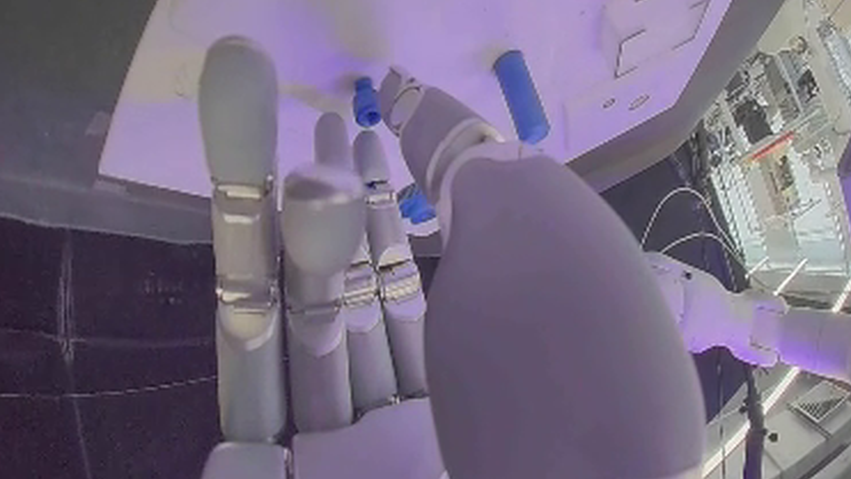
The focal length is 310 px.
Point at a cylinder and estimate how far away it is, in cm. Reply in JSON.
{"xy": [510, 69], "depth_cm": 15.0}
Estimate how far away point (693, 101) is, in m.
0.371
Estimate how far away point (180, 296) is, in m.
0.529
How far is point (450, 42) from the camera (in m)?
0.147
